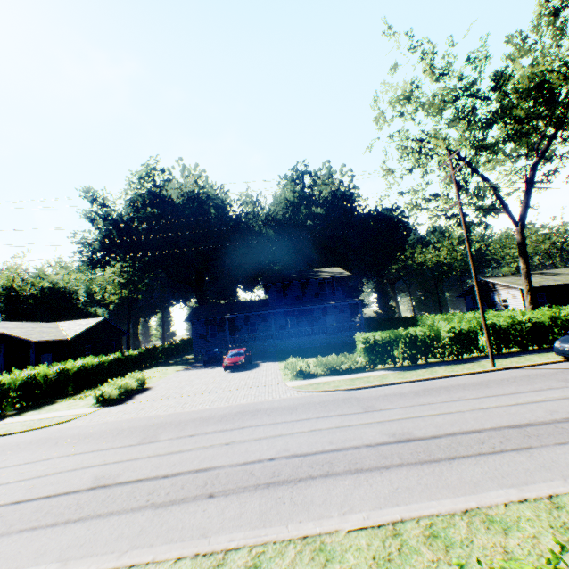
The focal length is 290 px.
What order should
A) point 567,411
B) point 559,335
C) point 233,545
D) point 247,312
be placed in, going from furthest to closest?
point 247,312 > point 559,335 > point 567,411 > point 233,545

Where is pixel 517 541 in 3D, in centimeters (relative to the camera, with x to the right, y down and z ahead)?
(326, 359, 398)

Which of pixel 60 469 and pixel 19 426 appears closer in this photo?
pixel 60 469

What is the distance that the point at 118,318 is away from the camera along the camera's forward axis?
245 feet

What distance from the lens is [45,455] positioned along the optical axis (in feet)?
31.5

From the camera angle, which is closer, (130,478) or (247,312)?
(130,478)

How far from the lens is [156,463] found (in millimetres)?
8039

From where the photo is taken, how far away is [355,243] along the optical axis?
6212 centimetres

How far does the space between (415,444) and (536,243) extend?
9476cm

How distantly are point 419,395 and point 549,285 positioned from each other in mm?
36572

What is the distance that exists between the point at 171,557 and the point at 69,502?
390cm

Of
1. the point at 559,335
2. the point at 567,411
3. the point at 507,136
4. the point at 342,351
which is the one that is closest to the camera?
the point at 567,411

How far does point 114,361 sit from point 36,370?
10614mm

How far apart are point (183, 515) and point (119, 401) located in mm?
14062

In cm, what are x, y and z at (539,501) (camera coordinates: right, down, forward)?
(420, 358, 471)

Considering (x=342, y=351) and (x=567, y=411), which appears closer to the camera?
(x=567, y=411)

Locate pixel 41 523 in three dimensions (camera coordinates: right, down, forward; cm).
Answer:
(-498, 491, 585)

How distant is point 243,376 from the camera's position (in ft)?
68.3

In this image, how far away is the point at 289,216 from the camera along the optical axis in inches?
2354

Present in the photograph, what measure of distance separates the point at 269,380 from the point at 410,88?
22447mm

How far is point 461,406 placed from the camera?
9.76m

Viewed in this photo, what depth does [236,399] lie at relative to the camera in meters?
14.2

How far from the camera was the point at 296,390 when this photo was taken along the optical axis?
14476mm
